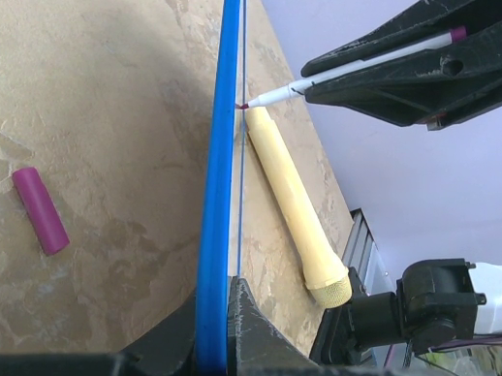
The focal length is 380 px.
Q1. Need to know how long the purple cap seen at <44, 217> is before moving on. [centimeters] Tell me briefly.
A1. Roughly 4.1 cm.

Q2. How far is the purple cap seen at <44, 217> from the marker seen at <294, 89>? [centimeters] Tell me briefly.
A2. roughly 16.1 cm

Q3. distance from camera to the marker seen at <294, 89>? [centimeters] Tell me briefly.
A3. Close to 23.6 cm.

